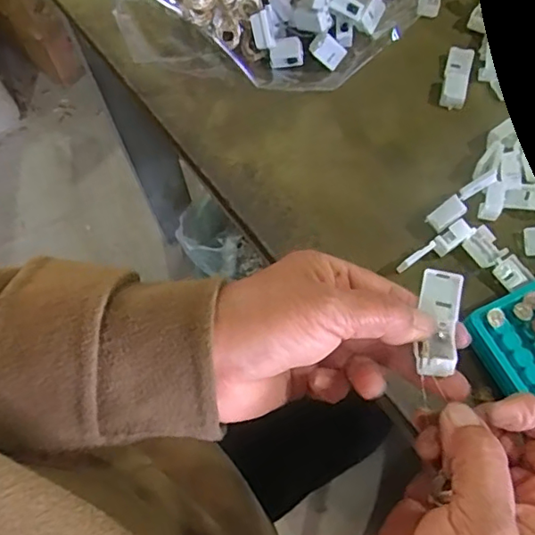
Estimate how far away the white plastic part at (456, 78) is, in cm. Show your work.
Edge pixels: (462, 48), (450, 110)
True size ≈ 4.9 cm
Apparent size = sqrt((462 - 450)^2 + (110 - 48)^2) = 63 px
Focal length ≈ 550 px
Depth = focal length * true size / apparent size = 550 * 4.9 / 63 = 42.8 cm
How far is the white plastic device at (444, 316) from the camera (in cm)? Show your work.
Edge pixels: (442, 270), (434, 377)
True size ≈ 5.2 cm
Apparent size = sqrt((442 - 434)^2 + (377 - 270)^2) = 107 px
Depth = focal length * true size / apparent size = 550 * 5.2 / 107 = 26.7 cm
